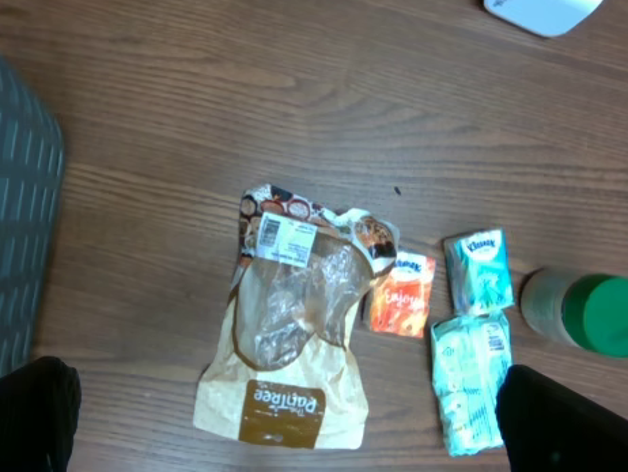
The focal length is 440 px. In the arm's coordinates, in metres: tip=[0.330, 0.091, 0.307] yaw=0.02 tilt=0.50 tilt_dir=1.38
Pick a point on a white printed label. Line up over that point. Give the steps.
White printed label: pixel (287, 236)
Where the gripper would land: (246, 278)
Offset right in the picture ≈ 0.035 m
Offset up in the picture ≈ 0.037 m
Picture right, in the arm's axes = (cos(yaw), sin(yaw)) = (cos(0.02), sin(0.02)) = (1.000, 0.020)
Picture up, in the arm's axes = (-sin(yaw), cos(yaw)) = (-0.020, 1.000)
Move = offset right × picture right + offset up × picture up = 0.035 × (1.000, 0.020) + 0.037 × (-0.020, 1.000) = (0.034, 0.038) m
New position = tip + move = (0.330, 0.091) + (0.034, 0.038) = (0.364, 0.129) m
Length of the move = √(0.034² + 0.038²) = 0.051 m
Lined up already (within 0.02 m)? 0.051 ≥ 0.02, so no
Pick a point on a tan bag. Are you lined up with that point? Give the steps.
Tan bag: pixel (280, 392)
Where the gripper would land: (246, 278)
Offset right in the picture ≈ 0.030 m
Offset up in the picture ≈ -0.096 m
Picture right, in the arm's axes = (cos(yaw), sin(yaw)) = (cos(0.02), sin(0.02)) = (1.000, 0.020)
Picture up, in the arm's axes = (-sin(yaw), cos(yaw)) = (-0.020, 1.000)
Move = offset right × picture right + offset up × picture up = 0.030 × (1.000, 0.020) + (-0.096) × (-0.020, 1.000) = (0.032, -0.095) m
New position = tip + move = (0.330, 0.091) + (0.032, -0.095) = (0.362, -0.004) m
Length of the move = √(0.032² + (-0.095)²) = 0.100 m
Lined up (within 0.02 m)? 0.100 ≥ 0.02, so no
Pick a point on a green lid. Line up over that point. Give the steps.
Green lid: pixel (611, 308)
Where the gripper would land: (246, 278)
Offset right in the picture ≈ 0.291 m
Offset up in the picture ≈ -0.020 m
Picture right, in the arm's axes = (cos(yaw), sin(yaw)) = (cos(0.02), sin(0.02)) = (1.000, 0.020)
Picture up, in the arm's axes = (-sin(yaw), cos(yaw)) = (-0.020, 1.000)
Move = offset right × picture right + offset up × picture up = 0.291 × (1.000, 0.020) + (-0.020) × (-0.020, 1.000) = (0.291, -0.014) m
New position = tip + move = (0.330, 0.091) + (0.291, -0.014) = (0.621, 0.077) m
Length of the move = √(0.291² + (-0.014)²) = 0.291 m
Lined up already (within 0.02 m)? 0.291 ≥ 0.02, so no
